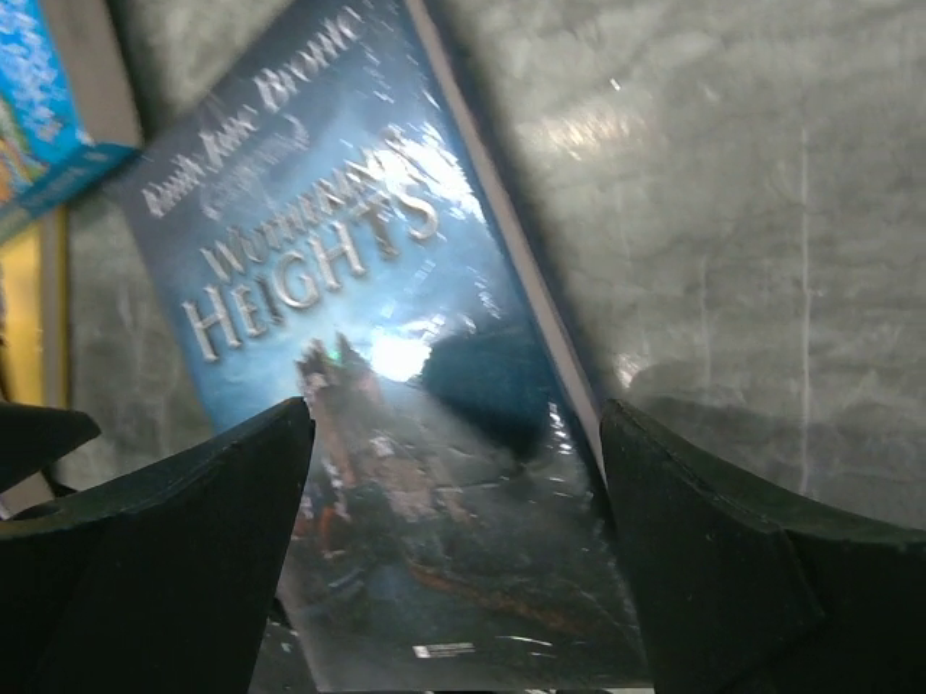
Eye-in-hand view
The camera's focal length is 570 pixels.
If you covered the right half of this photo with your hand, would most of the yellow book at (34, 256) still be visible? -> yes
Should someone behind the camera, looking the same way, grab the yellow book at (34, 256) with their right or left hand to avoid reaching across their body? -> left
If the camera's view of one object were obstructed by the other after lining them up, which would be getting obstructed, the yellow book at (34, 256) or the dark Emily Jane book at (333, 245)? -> the yellow book
